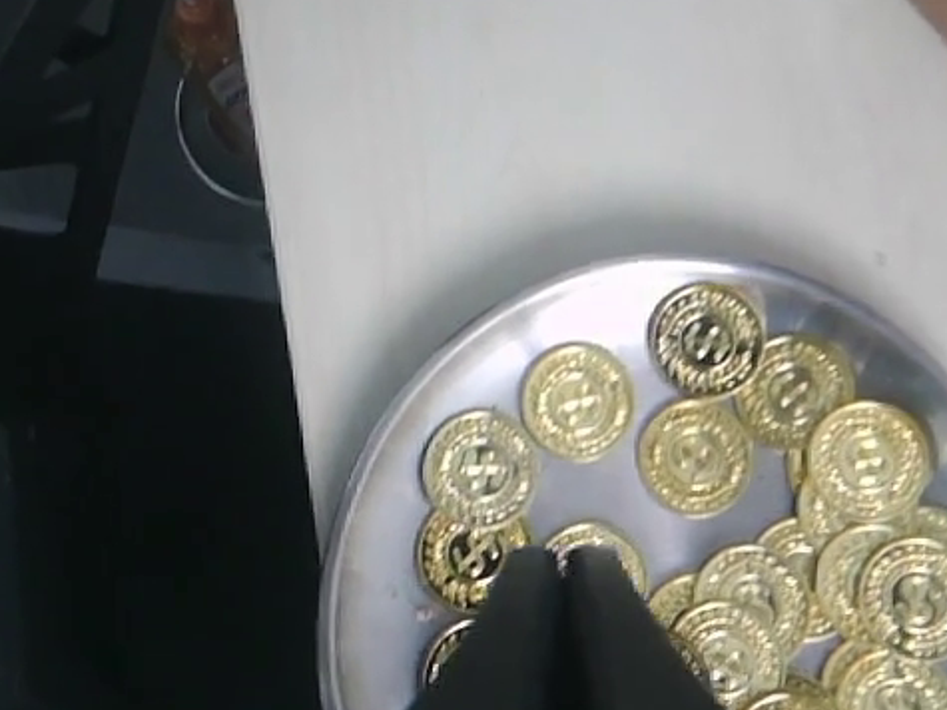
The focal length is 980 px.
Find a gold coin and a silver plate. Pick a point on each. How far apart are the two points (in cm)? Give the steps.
Gold coin: at (579, 393), depth: about 29.8 cm
Silver plate: at (379, 619), depth: about 28.2 cm
Gap across the image: about 8.6 cm
Depth gap = 29.8 - 28.2 = 1.6 cm
Distance = sqrt(gap across the image^2 + depth gap^2) = sqrt(8.6^2 + 1.6^2) = 8.7 cm
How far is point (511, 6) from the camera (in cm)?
32.6
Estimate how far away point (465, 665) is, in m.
0.09
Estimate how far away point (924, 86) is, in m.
0.32
